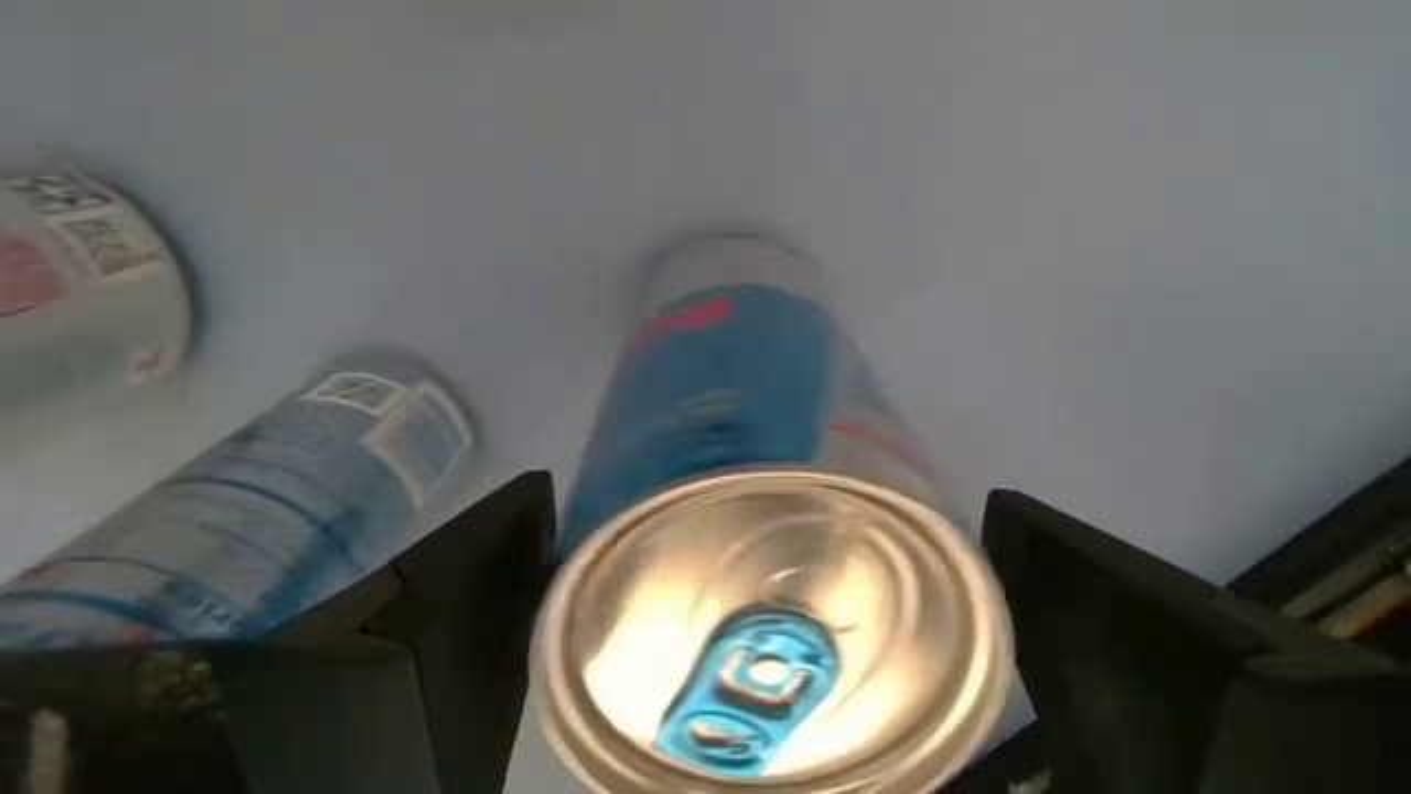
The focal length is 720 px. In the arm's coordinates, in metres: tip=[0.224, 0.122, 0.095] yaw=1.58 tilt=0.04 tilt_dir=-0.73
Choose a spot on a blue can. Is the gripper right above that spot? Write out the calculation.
Blue can: pixel (761, 596)
Going straight down, the gripper lands at: (783, 525)
Offset right in the picture ≈ -0.005 m
Offset up in the picture ≈ 0.005 m (as if seen from straight overhead; perspective puts the point's pixel below the landing spot)
Picture right, in the arm's axes = (cos(yaw), sin(yaw)) = (cos(1.58), sin(1.58)) = (-0.009, 1.000)
Picture up, in the arm's axes = (-sin(yaw), cos(yaw)) = (-1.000, -0.009)
Move = offset right · picture right + offset up · picture up = -0.005 · (-0.009, 1.000) + 0.005 · (-1.000, -0.009) = (-0.005, -0.005) m
Goal = tip + move = (0.224, 0.122) + (-0.005, -0.005) = (0.219, 0.117) m
Distance to move = √((-0.005)² + (-0.005)²) = 0.007 m
Lined up (within 0.02 m)? 0.007 < 0.02, so yes
